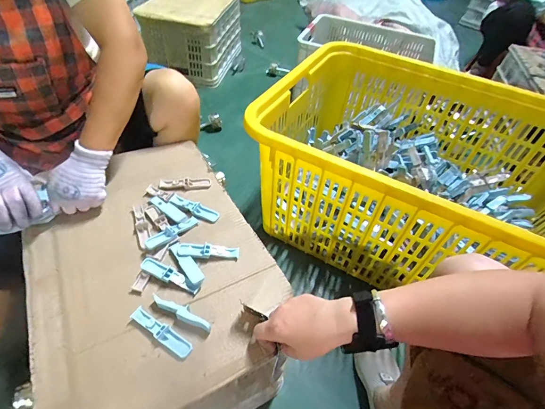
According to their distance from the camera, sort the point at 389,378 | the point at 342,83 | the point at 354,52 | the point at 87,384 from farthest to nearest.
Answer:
the point at 342,83 → the point at 354,52 → the point at 389,378 → the point at 87,384

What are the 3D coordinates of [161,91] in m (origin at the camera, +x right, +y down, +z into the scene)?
(-0.243, -0.246, 0.692)

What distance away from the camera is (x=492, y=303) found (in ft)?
1.05

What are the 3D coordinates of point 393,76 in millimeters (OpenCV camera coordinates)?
(398, -419, 1042)

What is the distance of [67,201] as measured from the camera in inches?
21.35

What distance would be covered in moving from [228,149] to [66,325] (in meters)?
1.04

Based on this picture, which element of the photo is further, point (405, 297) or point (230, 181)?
point (230, 181)

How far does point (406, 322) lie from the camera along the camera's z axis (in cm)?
34.6

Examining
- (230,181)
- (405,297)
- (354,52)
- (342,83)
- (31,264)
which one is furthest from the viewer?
(230,181)

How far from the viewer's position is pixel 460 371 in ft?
1.25

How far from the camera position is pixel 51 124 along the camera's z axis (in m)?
0.69

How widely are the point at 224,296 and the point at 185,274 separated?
70mm

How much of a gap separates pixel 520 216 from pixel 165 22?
158.1 centimetres

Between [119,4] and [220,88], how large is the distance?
1.19 meters

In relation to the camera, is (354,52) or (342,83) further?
(342,83)

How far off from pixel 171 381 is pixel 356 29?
1.72 metres

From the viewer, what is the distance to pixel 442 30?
6.500ft

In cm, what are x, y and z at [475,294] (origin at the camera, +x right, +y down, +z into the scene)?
(21.2, 9.4, 33.2)

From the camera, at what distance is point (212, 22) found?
143.1 cm

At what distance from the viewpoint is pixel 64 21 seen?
0.57 metres

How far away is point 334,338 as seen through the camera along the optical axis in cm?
36.1

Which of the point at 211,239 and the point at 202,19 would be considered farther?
the point at 202,19

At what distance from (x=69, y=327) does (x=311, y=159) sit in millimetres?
477
